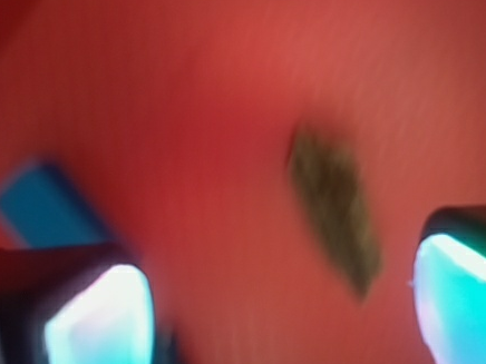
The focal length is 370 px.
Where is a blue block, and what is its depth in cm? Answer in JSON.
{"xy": [44, 208], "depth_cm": 14.3}
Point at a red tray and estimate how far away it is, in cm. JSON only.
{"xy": [445, 29], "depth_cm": 15.4}
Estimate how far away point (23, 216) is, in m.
0.144
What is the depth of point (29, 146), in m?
0.158
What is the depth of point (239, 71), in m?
0.155
